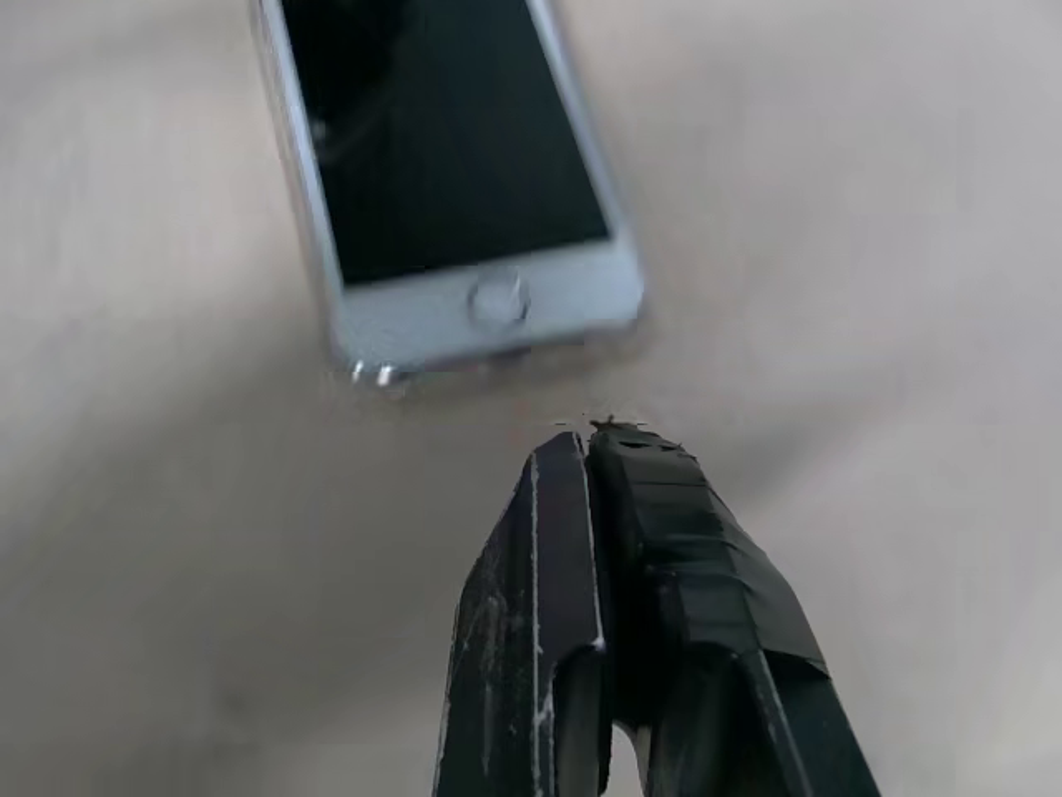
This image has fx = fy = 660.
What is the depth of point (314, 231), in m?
0.12
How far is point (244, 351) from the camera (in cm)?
11.8
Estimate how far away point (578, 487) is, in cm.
7.4
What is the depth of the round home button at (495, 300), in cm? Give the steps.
Physical size: about 1.1 cm
Edge pixels: (470, 300), (528, 300)
Size in pixels = 528 - 470 = 58 px
Depth = focal length * physical size / size in pixels = 660 * 1.1 / 58 = 12.5 cm
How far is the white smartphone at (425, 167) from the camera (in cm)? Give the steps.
Physical size: about 6.1 cm
Edge pixels: (302, 196), (589, 129)
Size in pixels = sqrt((589 - 302)^2 + (196 - 129)^2) = 295 px
Depth = focal length * physical size / size in pixels = 660 * 6.1 / 295 = 13.6 cm
